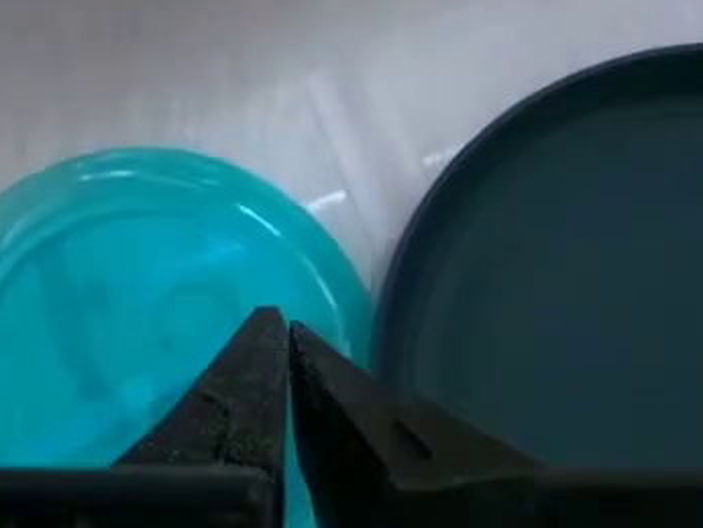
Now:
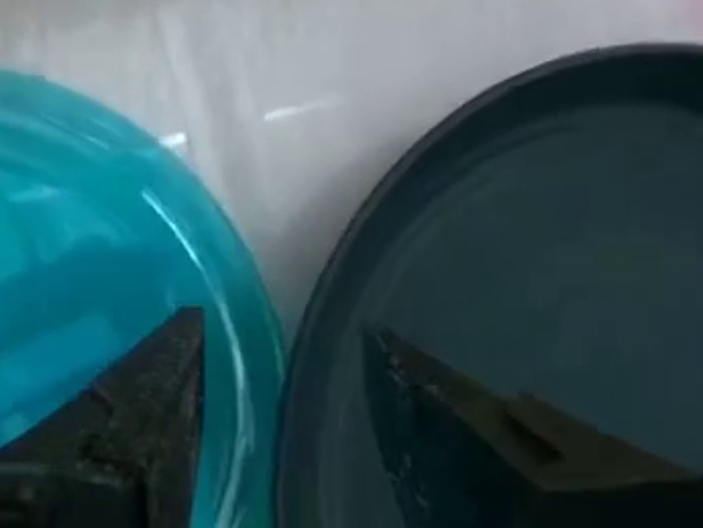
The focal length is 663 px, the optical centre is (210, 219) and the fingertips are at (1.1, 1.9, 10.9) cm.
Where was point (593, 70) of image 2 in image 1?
[601, 79]
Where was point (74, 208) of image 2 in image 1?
[214, 245]
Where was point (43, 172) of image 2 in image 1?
[195, 217]
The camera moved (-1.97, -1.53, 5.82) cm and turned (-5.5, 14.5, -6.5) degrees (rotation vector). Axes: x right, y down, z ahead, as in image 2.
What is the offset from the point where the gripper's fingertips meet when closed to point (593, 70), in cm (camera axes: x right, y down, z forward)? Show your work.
Same point in image 1: (601, 79)
Lens distortion: small
With the camera's turn undone = (601, 79) rotated by (5.5, -14.5, 6.5) degrees = (421, 63)
Disparity in x = 421 − 593 = -172 px
Pixels from centre = 421 − 210 = 211 px
Depth = (focal length × move right − pixels from centre × move ahead) / disparity = (663 × (-1.97) − 211 × 5.82) / (-172) = (-1306.11 − 1228.02) / (-172) = -2534.13 / (-172) = 14.7 cm
Right of the camera = (x − centre x) × depth / focal length = (593 − 210) × 14.7 / 663 = 8.5 cm
Down from the camera = (y − centre y) × depth / focal length = (70 − 219) × 14.7 / 663 = -3.3 cm
From the fingertips = (right, down, depth) − fingertips = (8.5, -3.3, 14.7) − (1.1, 1.9, 10.9) = (7.4, -5.2, 3.8) cm
Would closing now pinch that exact spot? no
